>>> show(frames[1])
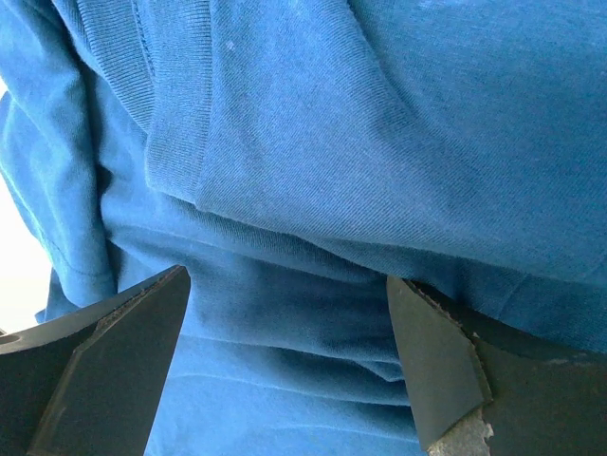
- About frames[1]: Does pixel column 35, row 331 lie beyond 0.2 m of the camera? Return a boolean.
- false
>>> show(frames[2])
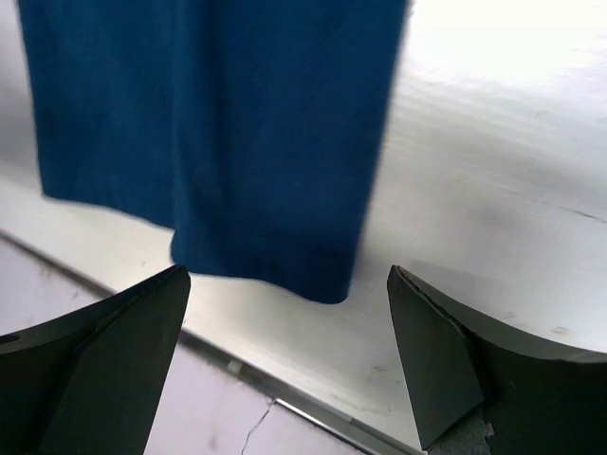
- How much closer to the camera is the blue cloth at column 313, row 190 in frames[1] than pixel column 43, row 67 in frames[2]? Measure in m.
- 0.075 m
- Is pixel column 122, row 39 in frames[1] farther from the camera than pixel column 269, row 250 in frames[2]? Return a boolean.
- false
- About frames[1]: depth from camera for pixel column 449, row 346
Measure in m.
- 0.088 m
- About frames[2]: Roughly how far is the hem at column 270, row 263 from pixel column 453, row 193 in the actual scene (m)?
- 0.092 m
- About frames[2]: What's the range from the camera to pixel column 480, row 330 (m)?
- 0.082 m
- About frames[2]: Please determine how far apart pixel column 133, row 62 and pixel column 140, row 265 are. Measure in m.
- 0.121 m
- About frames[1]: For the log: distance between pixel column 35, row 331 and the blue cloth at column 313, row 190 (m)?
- 0.085 m
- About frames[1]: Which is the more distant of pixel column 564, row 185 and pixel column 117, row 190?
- pixel column 117, row 190
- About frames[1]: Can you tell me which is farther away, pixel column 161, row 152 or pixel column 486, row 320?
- pixel column 161, row 152
